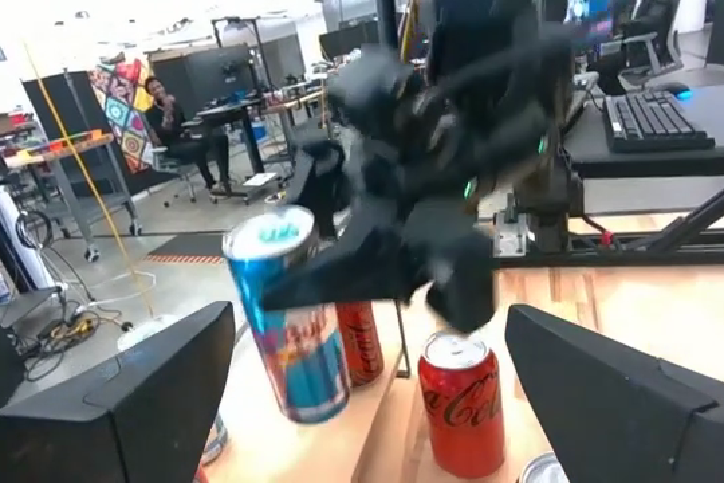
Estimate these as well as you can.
> The held can: how far in front of the fingers, along the direction the hand points (centimeters)? No need to be exact. Spell it out.
eighteen centimetres
> How far laterally do the gripper fingers have to travel to be aligned with the held can (centimeters)? No need to be exact. Spell it out.
right by nine centimetres
> vertical distance from gripper axis to the held can (end-effector frame) (centimeters)? No need to be exact. Spell it out.
down by seventeen centimetres
